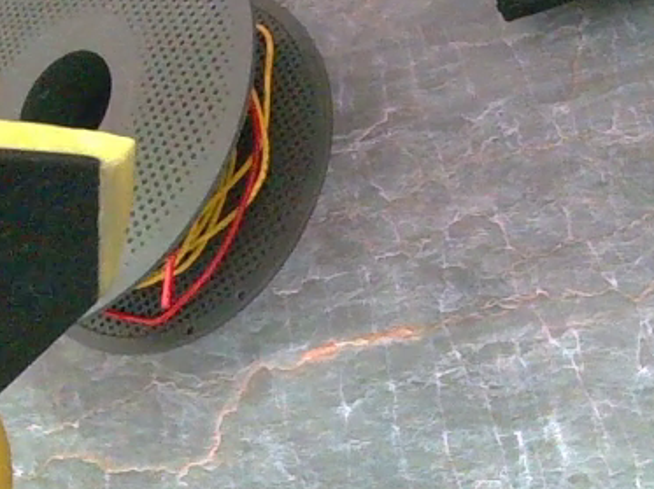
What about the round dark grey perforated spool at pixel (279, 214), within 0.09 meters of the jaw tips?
nope
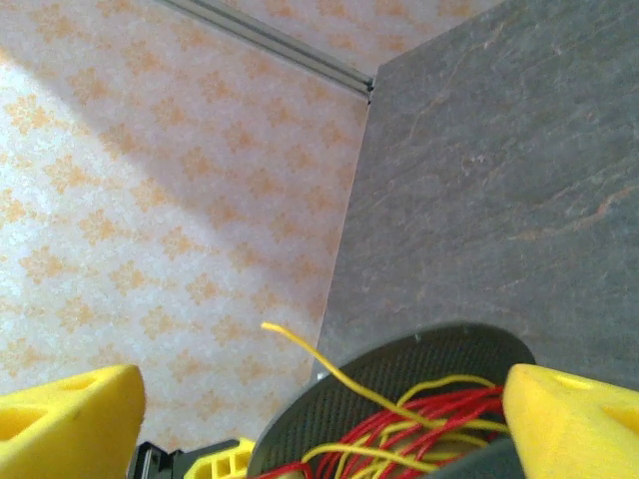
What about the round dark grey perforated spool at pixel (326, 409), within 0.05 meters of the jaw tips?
nope
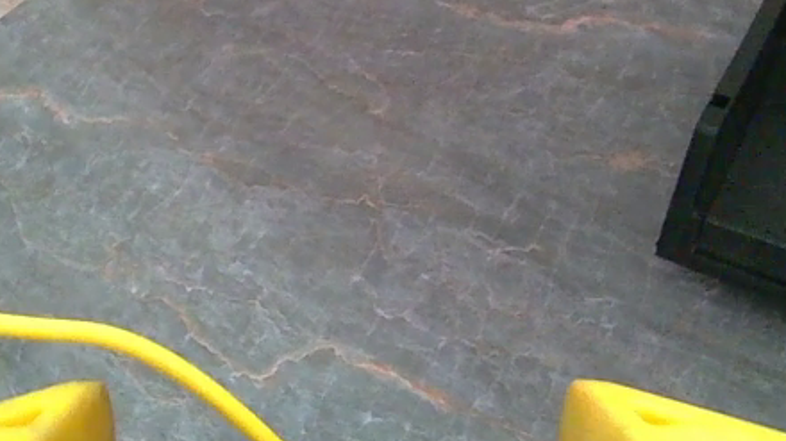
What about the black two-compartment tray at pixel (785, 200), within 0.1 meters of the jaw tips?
nope
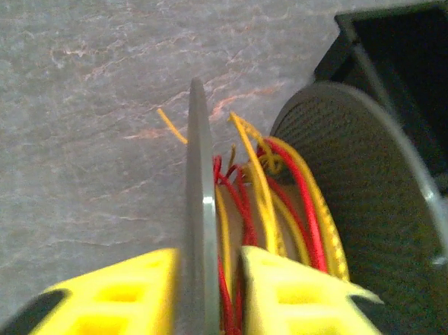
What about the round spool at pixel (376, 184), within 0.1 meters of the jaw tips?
yep
